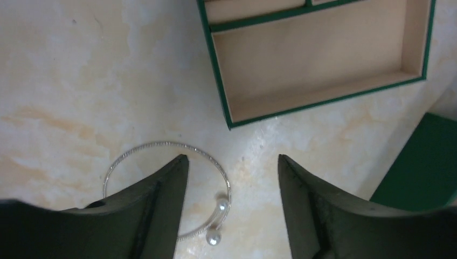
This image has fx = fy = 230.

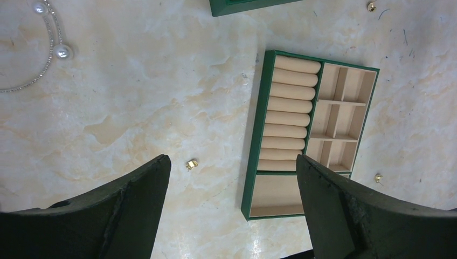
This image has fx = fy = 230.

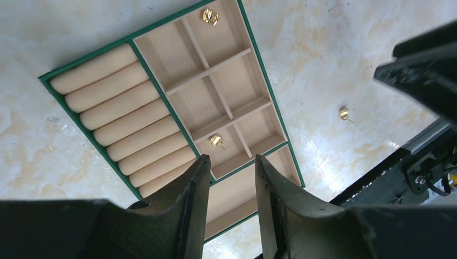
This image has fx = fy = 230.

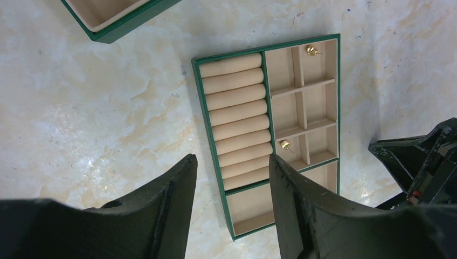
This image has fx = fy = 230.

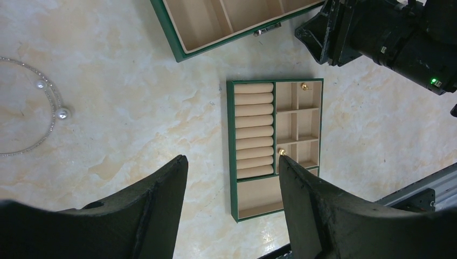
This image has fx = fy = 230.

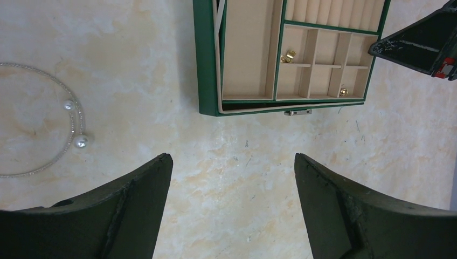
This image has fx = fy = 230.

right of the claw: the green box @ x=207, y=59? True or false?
False
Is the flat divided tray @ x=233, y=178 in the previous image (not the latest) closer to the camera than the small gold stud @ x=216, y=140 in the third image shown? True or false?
False
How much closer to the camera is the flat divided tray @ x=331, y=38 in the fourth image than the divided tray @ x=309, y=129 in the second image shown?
5.5 cm
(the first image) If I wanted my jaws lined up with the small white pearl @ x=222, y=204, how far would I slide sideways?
Left by 0.9 cm
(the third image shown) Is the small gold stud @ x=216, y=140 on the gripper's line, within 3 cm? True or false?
False
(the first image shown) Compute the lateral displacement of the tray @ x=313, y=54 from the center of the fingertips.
Right by 6.3 cm
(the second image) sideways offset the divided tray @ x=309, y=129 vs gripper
Right by 9.9 cm
